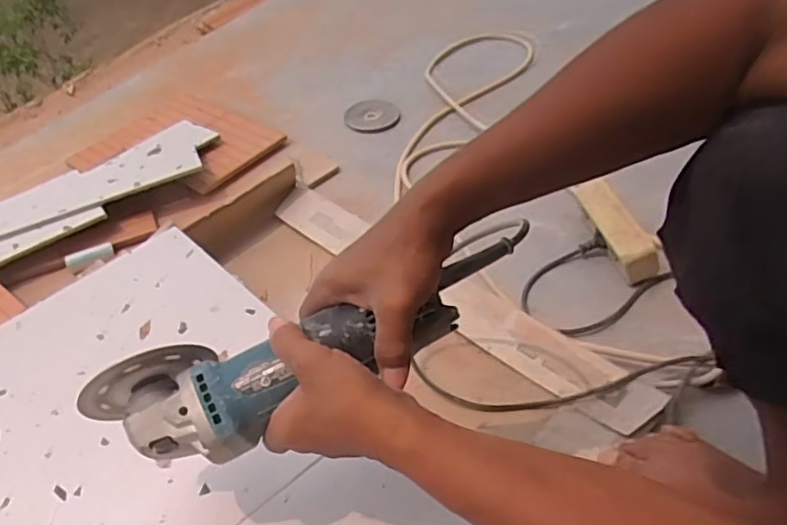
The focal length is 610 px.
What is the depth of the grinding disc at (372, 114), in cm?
110.6
